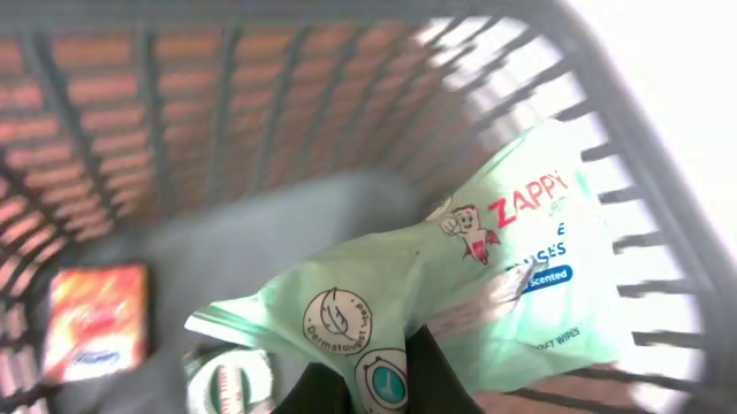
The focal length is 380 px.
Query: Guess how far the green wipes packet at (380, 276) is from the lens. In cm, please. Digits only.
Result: 7.9
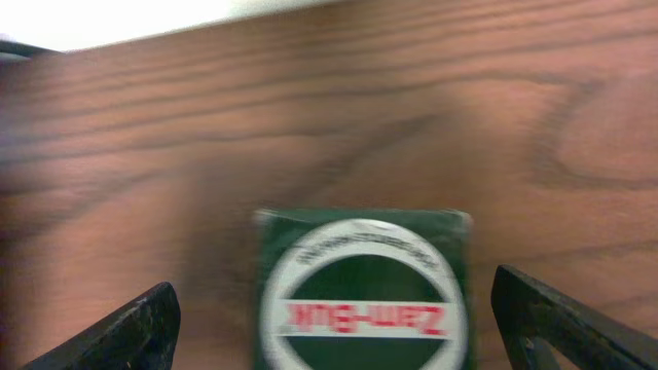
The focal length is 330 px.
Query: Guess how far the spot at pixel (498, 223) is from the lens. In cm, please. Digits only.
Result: 12.7
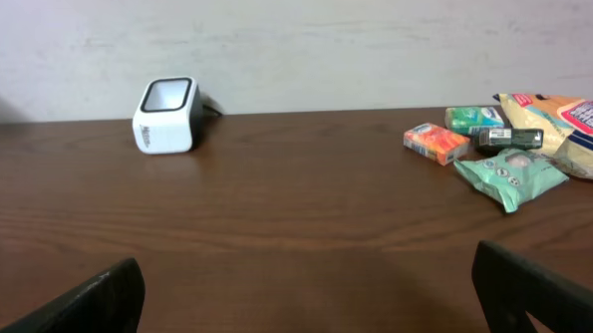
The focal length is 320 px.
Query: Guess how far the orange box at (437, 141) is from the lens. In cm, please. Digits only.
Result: 42.8
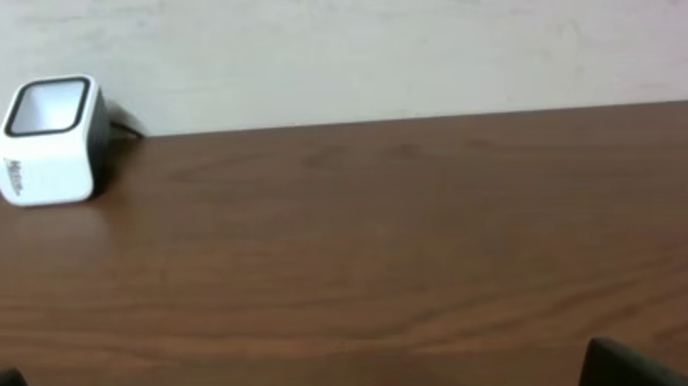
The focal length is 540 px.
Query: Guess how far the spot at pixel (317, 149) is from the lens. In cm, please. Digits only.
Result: 56.7
